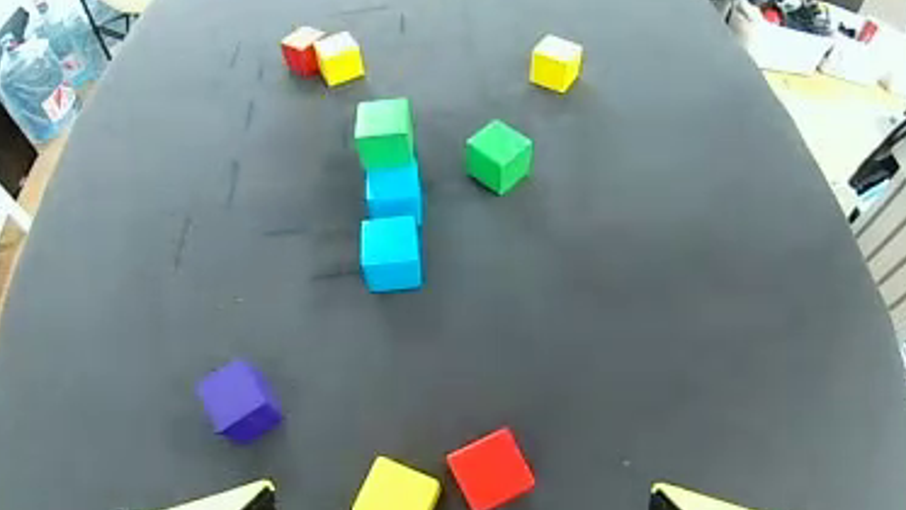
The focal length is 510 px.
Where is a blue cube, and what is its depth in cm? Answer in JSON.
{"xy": [392, 239], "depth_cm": 27.5}
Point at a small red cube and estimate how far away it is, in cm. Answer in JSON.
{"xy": [494, 474], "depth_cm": 21.7}
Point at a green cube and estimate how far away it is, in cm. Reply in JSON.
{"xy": [499, 154], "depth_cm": 30.1}
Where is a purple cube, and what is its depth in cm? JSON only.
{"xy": [234, 392], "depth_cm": 23.6}
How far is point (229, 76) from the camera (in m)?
0.398
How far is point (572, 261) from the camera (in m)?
0.300
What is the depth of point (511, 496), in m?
0.213
